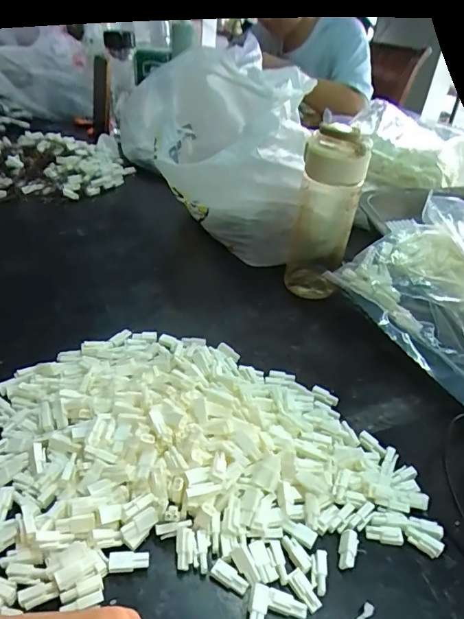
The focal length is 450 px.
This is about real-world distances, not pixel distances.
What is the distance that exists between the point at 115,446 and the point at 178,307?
233 millimetres

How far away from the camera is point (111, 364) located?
429 millimetres

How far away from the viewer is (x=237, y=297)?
1.937 feet

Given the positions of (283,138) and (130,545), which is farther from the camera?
(283,138)

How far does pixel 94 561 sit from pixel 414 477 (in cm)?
24.7

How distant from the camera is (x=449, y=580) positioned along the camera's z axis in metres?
0.308

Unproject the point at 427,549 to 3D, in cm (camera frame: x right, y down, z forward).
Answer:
(13.8, 17.0, 32.0)

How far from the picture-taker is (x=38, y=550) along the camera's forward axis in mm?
290

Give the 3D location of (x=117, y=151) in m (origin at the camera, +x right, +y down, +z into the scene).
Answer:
(-0.250, -0.346, 0.988)

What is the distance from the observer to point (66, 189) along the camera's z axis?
799mm

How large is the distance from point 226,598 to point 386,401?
0.775 feet

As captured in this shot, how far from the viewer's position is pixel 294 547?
31.1 centimetres

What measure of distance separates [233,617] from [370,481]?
0.458 ft

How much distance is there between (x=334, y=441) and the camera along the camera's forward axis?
0.376 m

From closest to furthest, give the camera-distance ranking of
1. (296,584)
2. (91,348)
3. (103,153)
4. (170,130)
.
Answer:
(296,584)
(91,348)
(170,130)
(103,153)

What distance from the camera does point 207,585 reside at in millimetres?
295

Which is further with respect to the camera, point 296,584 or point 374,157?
point 374,157

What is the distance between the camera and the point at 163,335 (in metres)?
0.473

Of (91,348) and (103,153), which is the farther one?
(103,153)

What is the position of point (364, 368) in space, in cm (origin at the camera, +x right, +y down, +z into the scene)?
(14.0, 6.3, 47.7)

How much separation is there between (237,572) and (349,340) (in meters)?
0.295

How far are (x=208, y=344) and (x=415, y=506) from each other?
23.9 cm

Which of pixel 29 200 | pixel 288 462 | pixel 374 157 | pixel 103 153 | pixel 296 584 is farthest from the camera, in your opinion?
pixel 103 153
